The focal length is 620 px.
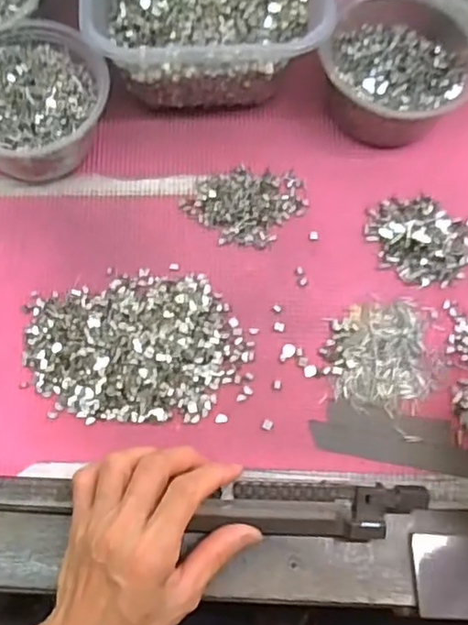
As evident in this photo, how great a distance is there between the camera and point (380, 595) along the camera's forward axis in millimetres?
375

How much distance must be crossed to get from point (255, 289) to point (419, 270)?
11.6cm

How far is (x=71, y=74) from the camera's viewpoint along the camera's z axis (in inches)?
17.77

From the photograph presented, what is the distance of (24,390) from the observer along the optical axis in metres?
0.404

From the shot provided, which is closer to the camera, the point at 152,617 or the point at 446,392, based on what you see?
the point at 152,617

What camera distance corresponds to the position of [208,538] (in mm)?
358

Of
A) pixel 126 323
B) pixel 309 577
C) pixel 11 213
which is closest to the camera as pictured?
pixel 309 577

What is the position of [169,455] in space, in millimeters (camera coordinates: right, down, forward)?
(-37, 83, 353)

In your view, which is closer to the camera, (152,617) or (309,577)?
(152,617)

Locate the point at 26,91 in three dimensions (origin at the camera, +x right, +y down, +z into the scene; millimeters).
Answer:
(-148, -155, 450)

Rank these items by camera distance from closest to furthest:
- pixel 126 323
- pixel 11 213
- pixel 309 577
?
1. pixel 309 577
2. pixel 126 323
3. pixel 11 213

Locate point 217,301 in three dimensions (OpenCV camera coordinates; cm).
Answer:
(-1.2, -0.7, 43.8)

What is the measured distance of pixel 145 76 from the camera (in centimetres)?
47.2

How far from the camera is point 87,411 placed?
1.302 ft

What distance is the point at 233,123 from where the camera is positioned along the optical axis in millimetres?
511

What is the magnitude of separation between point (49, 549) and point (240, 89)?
35.4 cm

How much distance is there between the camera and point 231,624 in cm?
53.5

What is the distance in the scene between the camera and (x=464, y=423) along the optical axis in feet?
1.344

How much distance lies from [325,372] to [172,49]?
0.850ft

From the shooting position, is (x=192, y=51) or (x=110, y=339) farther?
(x=192, y=51)

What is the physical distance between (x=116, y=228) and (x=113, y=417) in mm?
146

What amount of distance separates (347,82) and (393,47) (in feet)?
0.225

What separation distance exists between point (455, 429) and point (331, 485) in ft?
0.307
